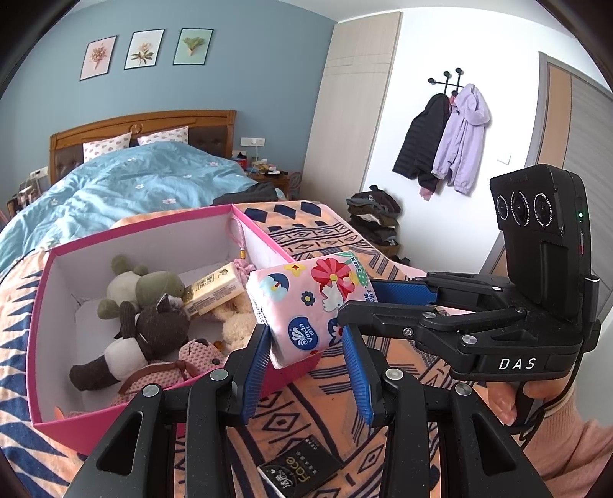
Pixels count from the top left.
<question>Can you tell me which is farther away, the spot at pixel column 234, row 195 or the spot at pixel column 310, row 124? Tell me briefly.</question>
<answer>The spot at pixel column 310, row 124 is further away.</answer>
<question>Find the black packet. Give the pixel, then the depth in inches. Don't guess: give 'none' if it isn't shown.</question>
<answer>column 298, row 470, 6 inches</answer>
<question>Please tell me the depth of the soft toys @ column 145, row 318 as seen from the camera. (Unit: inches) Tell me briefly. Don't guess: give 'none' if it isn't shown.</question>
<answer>Roughly 8 inches from the viewpoint.</answer>
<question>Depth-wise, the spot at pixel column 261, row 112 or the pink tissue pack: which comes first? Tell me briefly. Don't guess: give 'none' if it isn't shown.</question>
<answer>The pink tissue pack is in front.</answer>
